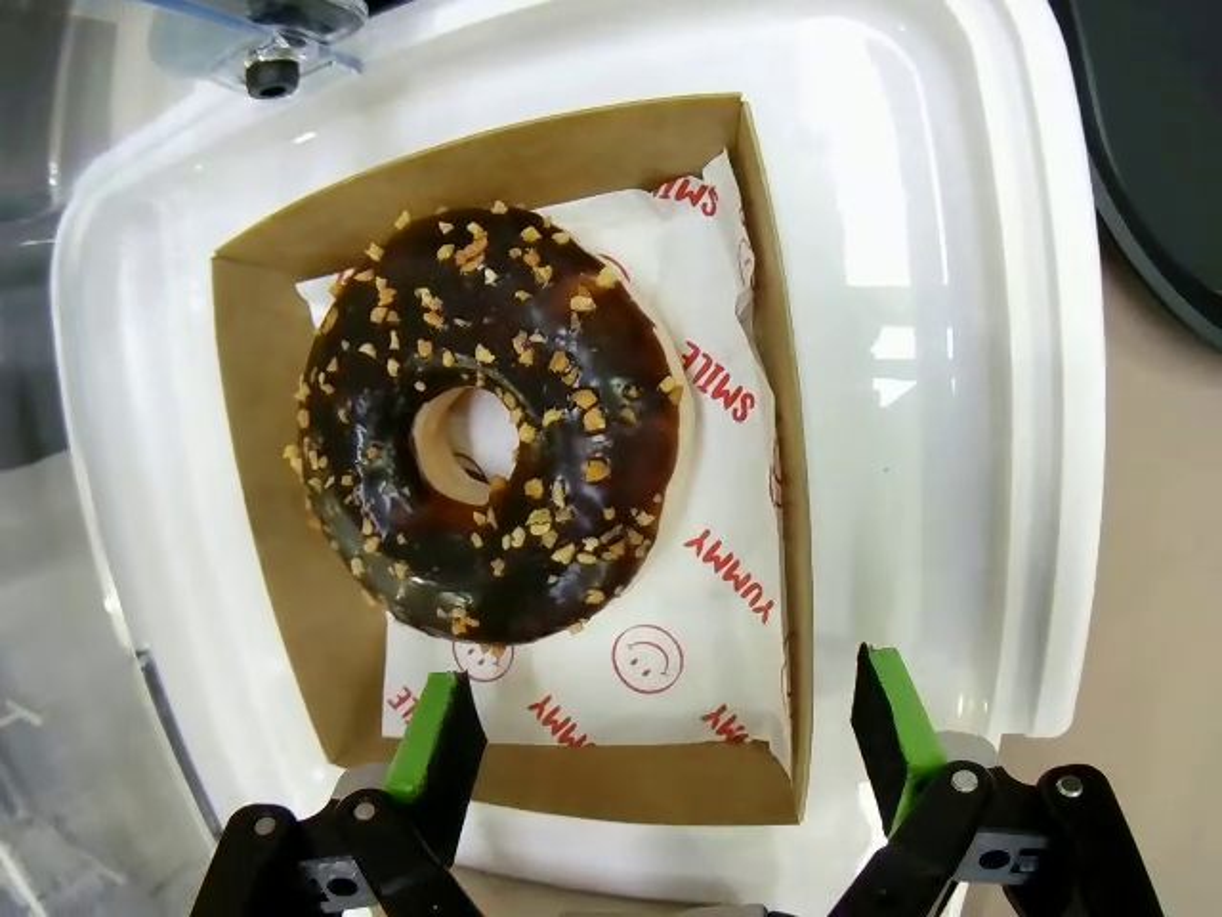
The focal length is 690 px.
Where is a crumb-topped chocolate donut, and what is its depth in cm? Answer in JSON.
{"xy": [478, 297], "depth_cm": 12.5}
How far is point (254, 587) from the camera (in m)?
0.212
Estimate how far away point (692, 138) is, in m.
0.122
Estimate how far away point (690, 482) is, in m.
0.152
